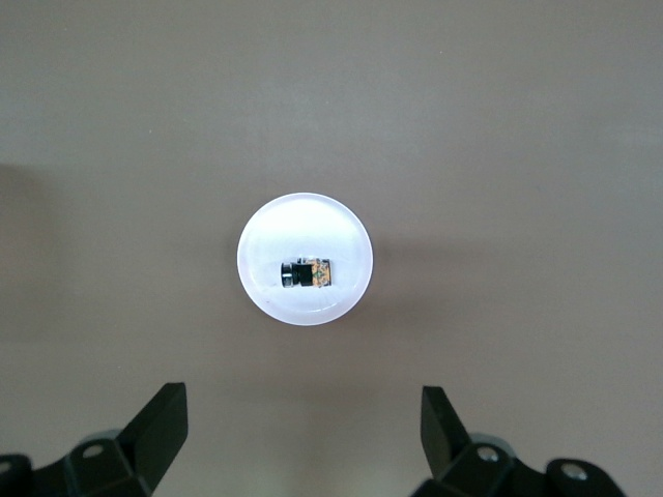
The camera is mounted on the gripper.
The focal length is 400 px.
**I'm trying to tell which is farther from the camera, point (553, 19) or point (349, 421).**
point (349, 421)

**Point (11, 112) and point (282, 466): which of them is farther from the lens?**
point (282, 466)

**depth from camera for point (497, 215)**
approx. 21.7 in

